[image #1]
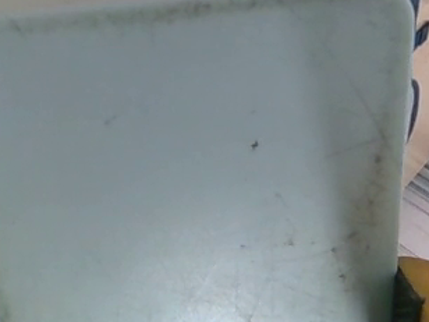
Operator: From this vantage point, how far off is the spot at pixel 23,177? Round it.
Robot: 7 centimeters
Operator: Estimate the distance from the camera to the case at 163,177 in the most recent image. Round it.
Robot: 7 centimeters
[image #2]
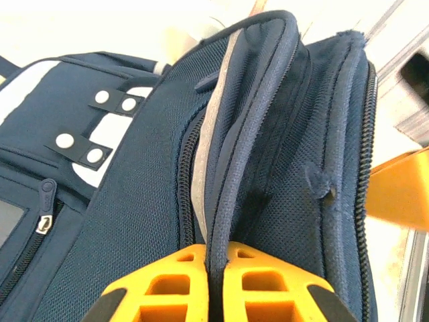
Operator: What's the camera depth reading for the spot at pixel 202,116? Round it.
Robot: 12 centimeters
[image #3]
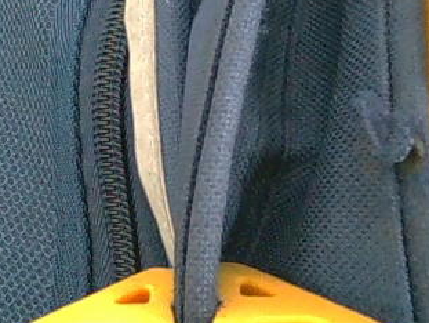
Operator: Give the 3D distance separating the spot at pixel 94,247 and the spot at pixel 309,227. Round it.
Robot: 5 centimeters
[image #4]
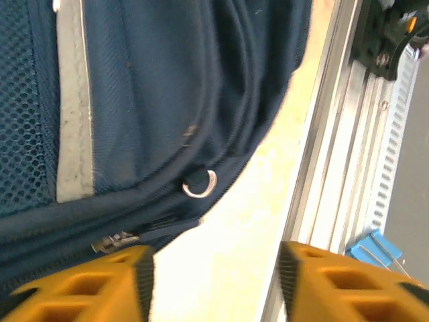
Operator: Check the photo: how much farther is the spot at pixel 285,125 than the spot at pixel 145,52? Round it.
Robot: 14 centimeters
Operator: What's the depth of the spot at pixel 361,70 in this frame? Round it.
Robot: 29 centimeters
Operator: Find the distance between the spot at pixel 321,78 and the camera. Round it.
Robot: 26 centimeters
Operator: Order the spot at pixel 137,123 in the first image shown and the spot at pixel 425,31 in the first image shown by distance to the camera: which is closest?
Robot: the spot at pixel 137,123 in the first image shown
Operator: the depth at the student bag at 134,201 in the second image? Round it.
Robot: 13 centimeters
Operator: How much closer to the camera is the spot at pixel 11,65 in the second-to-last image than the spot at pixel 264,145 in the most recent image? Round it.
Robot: 10 centimeters
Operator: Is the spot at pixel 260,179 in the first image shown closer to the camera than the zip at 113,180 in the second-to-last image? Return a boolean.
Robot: true
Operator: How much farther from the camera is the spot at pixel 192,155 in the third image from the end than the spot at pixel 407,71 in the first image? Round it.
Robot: 5 centimeters
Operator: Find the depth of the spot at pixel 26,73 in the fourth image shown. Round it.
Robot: 8 centimeters
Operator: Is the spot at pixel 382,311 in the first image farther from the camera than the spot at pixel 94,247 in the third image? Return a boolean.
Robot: false
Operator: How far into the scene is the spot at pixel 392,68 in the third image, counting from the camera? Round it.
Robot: 8 centimeters
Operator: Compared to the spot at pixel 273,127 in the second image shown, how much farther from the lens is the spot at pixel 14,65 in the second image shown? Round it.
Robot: 26 centimeters
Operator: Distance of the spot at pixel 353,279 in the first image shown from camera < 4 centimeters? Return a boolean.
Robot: false
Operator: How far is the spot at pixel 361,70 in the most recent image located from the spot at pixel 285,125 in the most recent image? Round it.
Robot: 13 centimeters
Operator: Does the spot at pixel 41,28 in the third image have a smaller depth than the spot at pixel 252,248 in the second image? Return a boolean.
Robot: false
